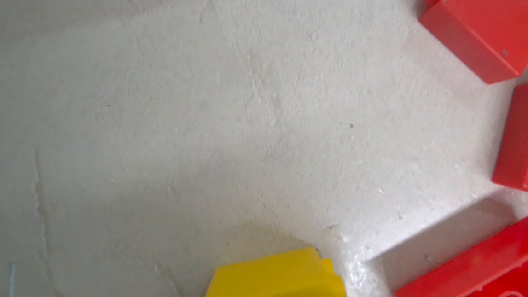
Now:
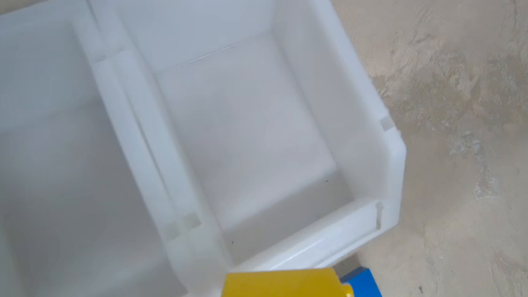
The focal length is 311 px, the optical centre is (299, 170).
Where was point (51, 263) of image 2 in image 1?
out of view
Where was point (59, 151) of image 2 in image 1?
out of view
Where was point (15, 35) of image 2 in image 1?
out of view
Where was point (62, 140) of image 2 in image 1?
out of view
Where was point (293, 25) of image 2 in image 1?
out of view
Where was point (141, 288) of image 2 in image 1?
out of view
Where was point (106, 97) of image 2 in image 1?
out of view
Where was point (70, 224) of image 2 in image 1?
out of view
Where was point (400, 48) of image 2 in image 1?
out of view
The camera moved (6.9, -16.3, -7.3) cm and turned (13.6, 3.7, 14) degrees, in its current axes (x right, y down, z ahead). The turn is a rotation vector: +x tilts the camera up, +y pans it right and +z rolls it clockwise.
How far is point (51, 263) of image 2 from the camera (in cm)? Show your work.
Match in image 1: out of view, so can't triangulate
Depth by eye ≈ 19.7 cm
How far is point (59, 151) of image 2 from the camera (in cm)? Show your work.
Match in image 1: out of view, so can't triangulate
Depth by eye ≈ 21.0 cm
